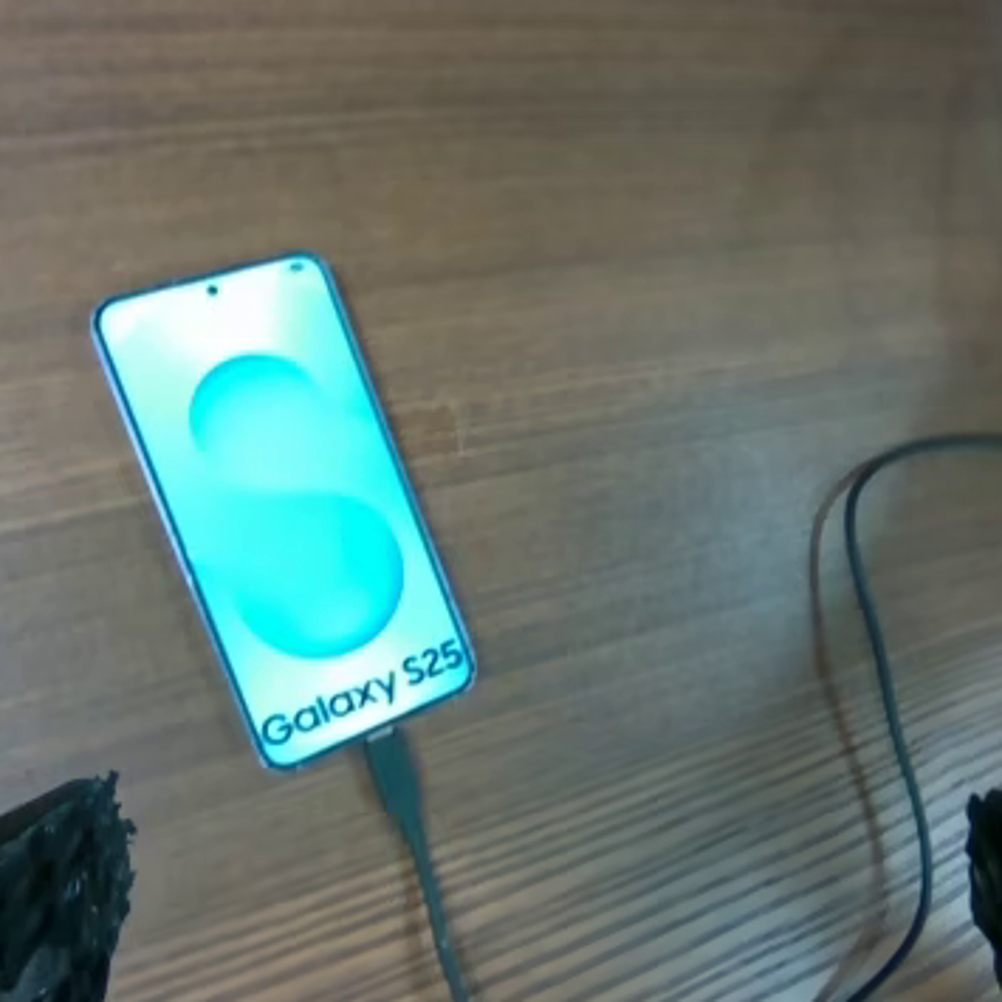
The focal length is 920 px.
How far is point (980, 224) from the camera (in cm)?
40.6
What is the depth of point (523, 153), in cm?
32.1
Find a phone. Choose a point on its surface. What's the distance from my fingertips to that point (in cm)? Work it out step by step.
Where the fingertips would meet: pixel (560, 834), depth: about 9.5 cm
Phone: pixel (224, 348), depth: about 27.0 cm
Ahead = object depth - fingertip depth = 27.0 - 9.5 = 17.5 cm
Right of the fingertips: about -10.1 cm
Down from the fingertips: about -8.2 cm
Distance = sqrt(ahead^2 + right^2 + down^2) = sqrt(17.5^2 + (-10.1)^2 + (-8.2)^2) = 21.8 cm
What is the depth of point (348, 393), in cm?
28.2
